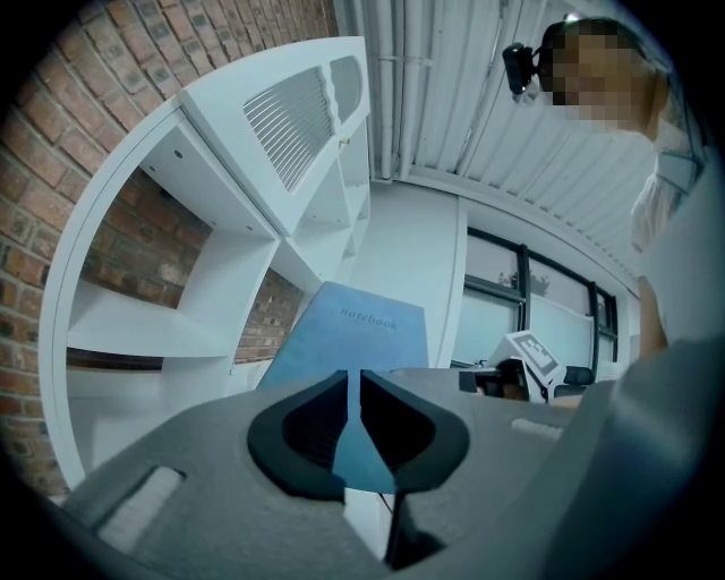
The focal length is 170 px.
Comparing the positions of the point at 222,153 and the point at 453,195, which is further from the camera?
the point at 453,195

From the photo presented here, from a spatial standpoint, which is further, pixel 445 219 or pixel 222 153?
pixel 445 219

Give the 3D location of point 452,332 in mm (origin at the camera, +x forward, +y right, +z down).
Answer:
(1182, 699, 350)

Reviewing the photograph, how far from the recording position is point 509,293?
149.3cm

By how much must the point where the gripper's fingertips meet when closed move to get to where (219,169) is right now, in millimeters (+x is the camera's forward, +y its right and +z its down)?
(47, -191, -206)

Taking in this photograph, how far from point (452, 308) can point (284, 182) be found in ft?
4.394

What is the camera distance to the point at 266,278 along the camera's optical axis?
736 millimetres

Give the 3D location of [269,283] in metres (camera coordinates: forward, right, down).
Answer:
(0.764, -0.438, -0.013)

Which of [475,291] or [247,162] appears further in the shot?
[475,291]

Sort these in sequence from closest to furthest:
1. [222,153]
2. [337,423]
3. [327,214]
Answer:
[337,423] < [222,153] < [327,214]

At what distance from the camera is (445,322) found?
1.205 meters

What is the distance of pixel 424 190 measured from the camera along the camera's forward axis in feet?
5.268

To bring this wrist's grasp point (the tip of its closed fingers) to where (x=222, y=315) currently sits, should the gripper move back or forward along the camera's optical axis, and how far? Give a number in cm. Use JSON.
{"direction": "forward", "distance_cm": 17.0}

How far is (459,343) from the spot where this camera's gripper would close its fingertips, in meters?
1.678

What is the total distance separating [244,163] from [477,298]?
195.7 cm

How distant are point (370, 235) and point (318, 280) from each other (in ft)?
3.119

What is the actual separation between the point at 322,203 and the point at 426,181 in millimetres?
1403

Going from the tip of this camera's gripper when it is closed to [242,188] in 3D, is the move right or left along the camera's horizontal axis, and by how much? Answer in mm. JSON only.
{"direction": "left", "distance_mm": 185}

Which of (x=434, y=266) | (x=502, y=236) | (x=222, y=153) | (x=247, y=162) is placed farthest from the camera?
(x=502, y=236)

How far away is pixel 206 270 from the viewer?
317 millimetres

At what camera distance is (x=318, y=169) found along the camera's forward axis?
13.93 inches

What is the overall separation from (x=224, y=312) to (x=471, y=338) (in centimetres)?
182.4

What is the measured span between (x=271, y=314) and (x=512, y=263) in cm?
252.3

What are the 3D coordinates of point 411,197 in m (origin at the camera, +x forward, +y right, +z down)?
(1.574, 0.518, -0.897)

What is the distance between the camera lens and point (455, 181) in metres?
1.525

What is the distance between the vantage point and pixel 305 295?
1.016m

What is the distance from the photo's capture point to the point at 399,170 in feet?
4.448
